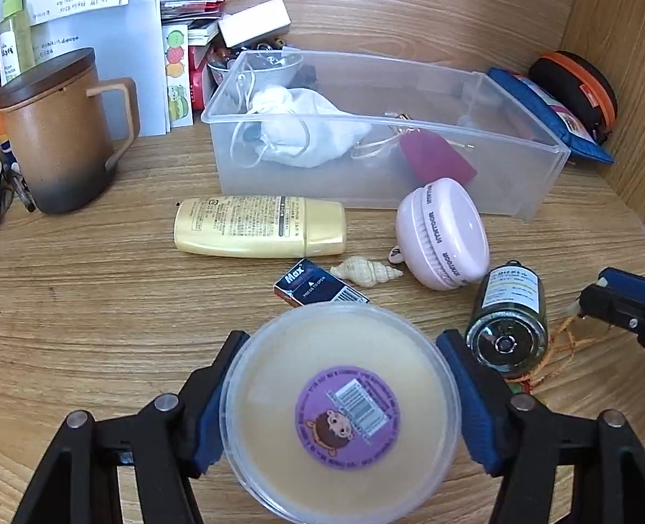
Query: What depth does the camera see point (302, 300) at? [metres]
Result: About 0.175 m.
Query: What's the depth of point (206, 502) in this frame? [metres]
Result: About 0.110 m.
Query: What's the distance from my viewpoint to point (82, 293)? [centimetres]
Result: About 17.1 cm.
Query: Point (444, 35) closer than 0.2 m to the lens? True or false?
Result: False.
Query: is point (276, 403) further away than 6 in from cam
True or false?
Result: False.
